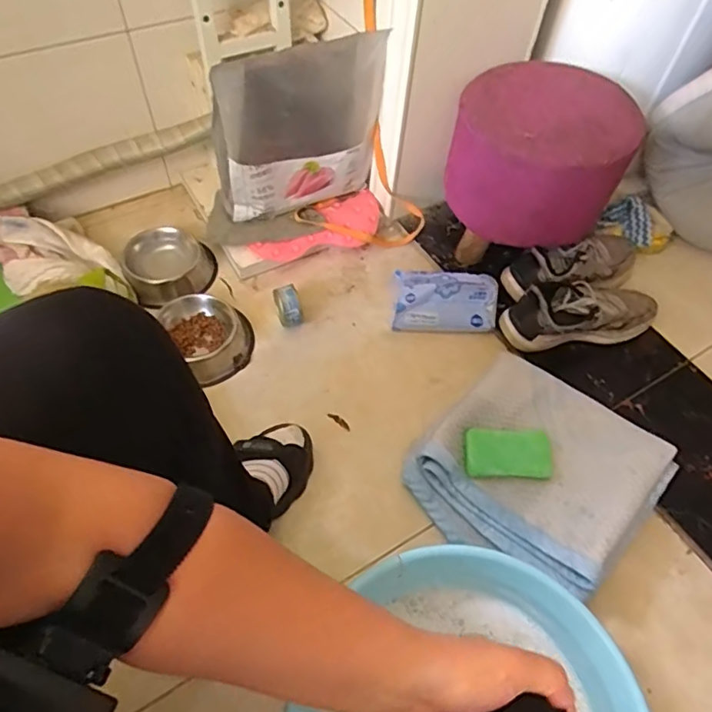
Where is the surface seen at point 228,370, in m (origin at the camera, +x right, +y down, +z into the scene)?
(-0.206, 0.024, 0.880)

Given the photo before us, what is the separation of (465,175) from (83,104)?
71.6 cm

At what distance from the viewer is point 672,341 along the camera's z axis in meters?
0.959

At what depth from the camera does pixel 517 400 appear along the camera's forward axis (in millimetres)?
798

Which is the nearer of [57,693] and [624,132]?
[57,693]

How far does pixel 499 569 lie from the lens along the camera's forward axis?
597mm

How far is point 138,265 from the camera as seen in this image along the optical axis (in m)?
0.991

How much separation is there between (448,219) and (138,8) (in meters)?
0.652

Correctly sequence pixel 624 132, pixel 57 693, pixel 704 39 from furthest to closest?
1. pixel 704 39
2. pixel 624 132
3. pixel 57 693

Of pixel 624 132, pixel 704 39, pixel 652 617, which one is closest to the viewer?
pixel 652 617

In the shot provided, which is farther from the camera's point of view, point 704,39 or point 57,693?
point 704,39

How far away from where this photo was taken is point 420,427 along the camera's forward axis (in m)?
0.839

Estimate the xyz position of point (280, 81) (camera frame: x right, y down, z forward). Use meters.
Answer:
(-0.114, -0.412, 0.818)

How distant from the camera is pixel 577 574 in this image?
0.673 metres

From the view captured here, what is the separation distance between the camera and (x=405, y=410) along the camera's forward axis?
0.852 m

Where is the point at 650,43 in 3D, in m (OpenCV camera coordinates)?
(0.506, -0.536, 0.935)

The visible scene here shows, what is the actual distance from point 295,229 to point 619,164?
0.552m

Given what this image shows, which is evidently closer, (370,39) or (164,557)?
(164,557)

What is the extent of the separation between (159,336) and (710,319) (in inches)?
37.23

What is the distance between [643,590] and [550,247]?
544mm

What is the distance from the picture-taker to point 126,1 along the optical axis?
853 millimetres

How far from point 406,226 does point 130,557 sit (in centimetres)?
95.6

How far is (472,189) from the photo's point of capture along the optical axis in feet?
2.908
